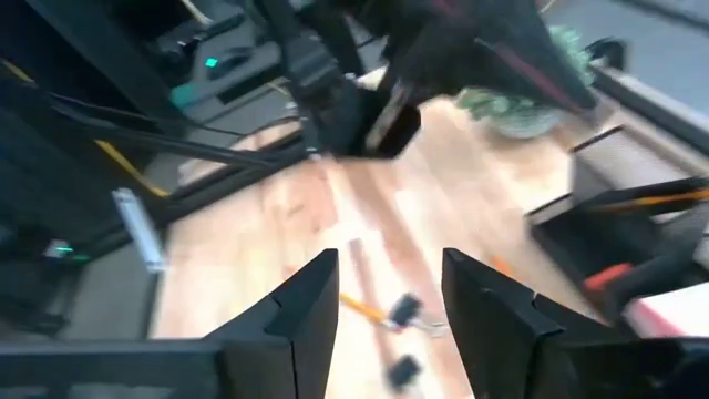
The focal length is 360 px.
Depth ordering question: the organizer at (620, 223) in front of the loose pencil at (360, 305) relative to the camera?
Yes

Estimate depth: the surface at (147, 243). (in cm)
Roughly 60.5 centimeters from the viewpoint.

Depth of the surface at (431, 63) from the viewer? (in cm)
About 19.8 centimeters.

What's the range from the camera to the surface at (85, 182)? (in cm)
Approximately 59.7 centimeters.

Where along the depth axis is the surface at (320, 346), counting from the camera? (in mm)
The surface at (320, 346) sits about 78 millimeters away.

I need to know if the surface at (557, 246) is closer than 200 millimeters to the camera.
No

